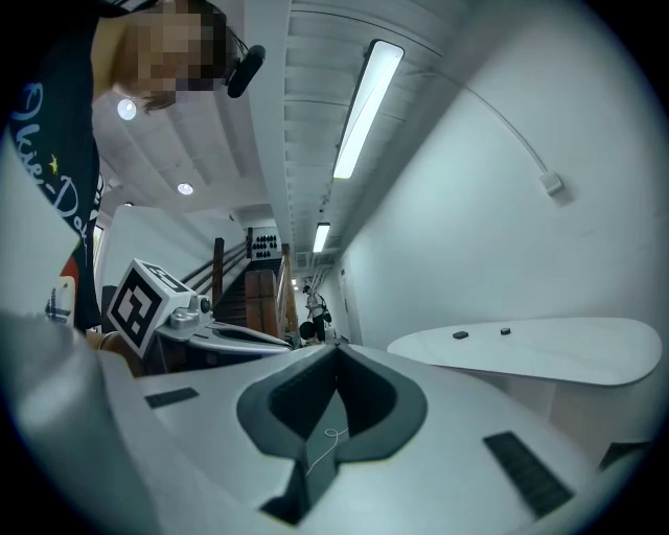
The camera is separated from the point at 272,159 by 50in.
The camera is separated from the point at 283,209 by 83in.
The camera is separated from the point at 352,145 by 44in.
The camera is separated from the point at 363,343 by 116in.
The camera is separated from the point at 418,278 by 55in.
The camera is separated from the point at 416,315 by 57in.
